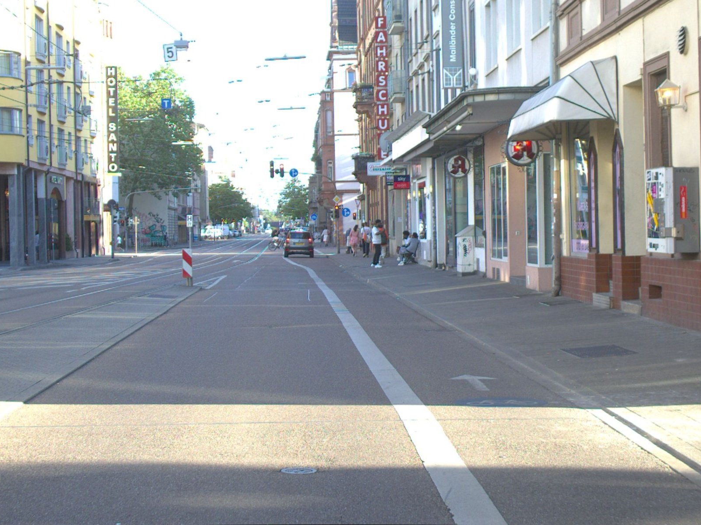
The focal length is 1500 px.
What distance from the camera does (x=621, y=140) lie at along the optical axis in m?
23.6

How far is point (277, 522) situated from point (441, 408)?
4636 mm

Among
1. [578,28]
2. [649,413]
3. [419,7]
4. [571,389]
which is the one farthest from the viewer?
[419,7]

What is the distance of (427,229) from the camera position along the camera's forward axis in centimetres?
5888

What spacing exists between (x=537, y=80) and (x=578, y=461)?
2173 cm

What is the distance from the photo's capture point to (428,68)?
57.4m

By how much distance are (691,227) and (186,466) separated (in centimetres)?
987

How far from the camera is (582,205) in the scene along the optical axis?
85.8ft

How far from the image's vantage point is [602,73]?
21.9m

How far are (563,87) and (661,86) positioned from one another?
22.2 feet

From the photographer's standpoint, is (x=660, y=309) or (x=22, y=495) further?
(x=660, y=309)

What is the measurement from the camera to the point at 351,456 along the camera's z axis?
978 cm

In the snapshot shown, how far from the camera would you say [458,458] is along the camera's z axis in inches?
383

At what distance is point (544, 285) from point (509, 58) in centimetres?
737

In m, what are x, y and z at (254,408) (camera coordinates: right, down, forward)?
(-0.79, 1.20, 12.32)

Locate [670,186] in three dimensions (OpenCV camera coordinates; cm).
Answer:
(384, -91, 1810)

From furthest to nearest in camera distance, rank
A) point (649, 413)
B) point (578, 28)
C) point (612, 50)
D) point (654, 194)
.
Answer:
point (578, 28)
point (612, 50)
point (654, 194)
point (649, 413)

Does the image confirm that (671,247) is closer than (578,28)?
Yes

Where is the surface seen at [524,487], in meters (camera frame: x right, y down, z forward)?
(1.00, 1.28, 8.61)

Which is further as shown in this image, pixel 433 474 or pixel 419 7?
pixel 419 7

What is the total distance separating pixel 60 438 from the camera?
10.7m

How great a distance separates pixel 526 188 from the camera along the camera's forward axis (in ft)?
108

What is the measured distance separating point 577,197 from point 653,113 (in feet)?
16.2
